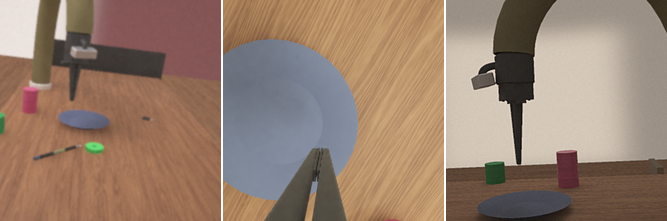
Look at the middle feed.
I want to know how far the plate @ (272, 115) is from the surface at (271, 187). Report lengths in cm. No need to be exact.
8 cm
Find the depth of the surface at (335, 87). Report lengths in cm. No need to be exact.
21 cm
The surface at (237, 24) and the surface at (249, 148): distance? Report lengths in cm. No need to be exact.
13 cm
